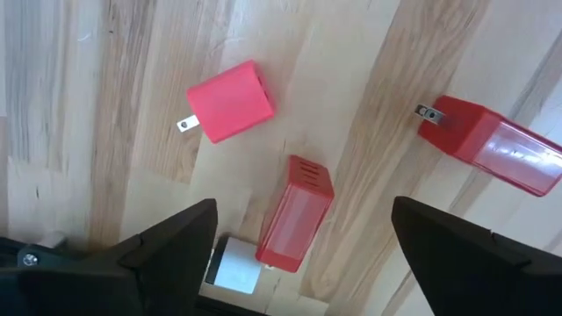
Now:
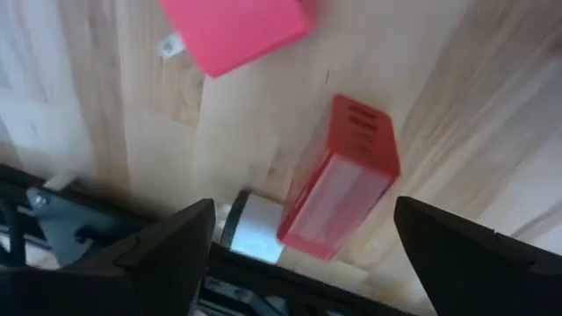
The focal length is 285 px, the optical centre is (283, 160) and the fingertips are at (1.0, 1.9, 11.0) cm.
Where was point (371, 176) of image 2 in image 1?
[317, 198]
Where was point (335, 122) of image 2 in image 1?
[291, 169]
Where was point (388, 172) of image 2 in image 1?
[326, 195]
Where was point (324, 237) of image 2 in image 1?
[291, 249]
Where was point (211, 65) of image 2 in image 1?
[214, 133]
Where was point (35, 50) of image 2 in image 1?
[65, 130]
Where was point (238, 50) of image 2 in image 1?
[233, 126]
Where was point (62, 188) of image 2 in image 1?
[55, 246]
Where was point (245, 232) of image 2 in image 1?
[228, 263]
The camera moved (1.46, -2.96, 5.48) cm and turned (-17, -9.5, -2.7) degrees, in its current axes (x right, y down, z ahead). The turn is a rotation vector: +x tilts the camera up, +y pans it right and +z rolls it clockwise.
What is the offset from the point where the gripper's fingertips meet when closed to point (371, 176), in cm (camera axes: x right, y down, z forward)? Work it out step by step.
In image 1: (317, 198)
Lens distortion: small
Without the rotation = (317, 198) rotated by (17, 9.5, 2.7) degrees = (367, 115)
Disparity in y = 115 - 176 = -61 px
Pixels from centre = 115 - 160 = -45 px
Depth = (focal length * move down - pixels from centre * move ahead) / disparity = (285 * (-2.96) - (-45) * 5.48) / (-61) = (-843.6 - (-246.6)) / (-61) = -597 / (-61) = 9.8 cm
Right of the camera = (x - centre x) * depth / focal length = (371 - 283) * 9.8 / 285 = 3.0 cm
Down from the camera = (y - centre y) * depth / focal length = (176 - 160) * 9.8 / 285 = 0.6 cm
From the fingertips = (right, down, depth) - fingertips = (3.0, 0.6, 9.8) - (1.0, 1.9, 11.0) = (2.0, -1.3, -1.2) cm
Is that point where the fingertips would close? maybe
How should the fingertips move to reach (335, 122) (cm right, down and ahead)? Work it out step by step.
In image 1: (291, 169)
Lens distortion: small
Without the rotation = (291, 169) rotated by (17, 9.5, 2.7) degrees = (342, 83)
Disparity in y = 83 - 122 = -39 px
Pixels from centre = 83 - 160 = -77 px
Depth = (focal length * move down - pixels from centre * move ahead) / disparity = (285 * (-2.96) - (-77) * 5.48) / (-39) = (-843.6 - (-421.96)) / (-39) = -421.64 / (-39) = 10.8 cm
Right of the camera = (x - centre x) * depth / focal length = (335 - 283) * 10.8 / 285 = 2.0 cm
Down from the camera = (y - centre y) * depth / focal length = (122 - 160) * 10.8 / 285 = -1.4 cm
From the fingertips = (right, down, depth) - fingertips = (2.0, -1.4, 10.8) - (1.0, 1.9, 11.0) = (1.0, -3.3, -0.2) cm
Is that point where the fingertips would close? no
